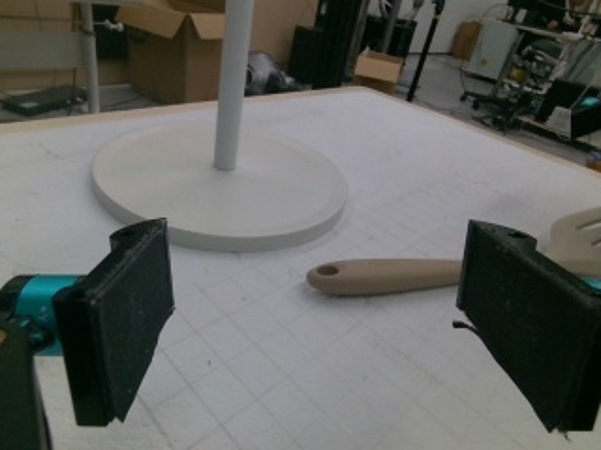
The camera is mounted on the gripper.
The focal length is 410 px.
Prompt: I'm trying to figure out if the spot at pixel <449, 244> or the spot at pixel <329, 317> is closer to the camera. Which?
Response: the spot at pixel <329, 317>

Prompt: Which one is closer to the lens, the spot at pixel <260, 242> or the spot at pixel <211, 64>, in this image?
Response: the spot at pixel <260, 242>

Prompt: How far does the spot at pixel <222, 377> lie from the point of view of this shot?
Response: approximately 18.5 centimetres

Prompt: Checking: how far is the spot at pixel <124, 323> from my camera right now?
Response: approximately 7.3 centimetres

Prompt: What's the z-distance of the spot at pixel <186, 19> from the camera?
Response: approximately 196.2 centimetres

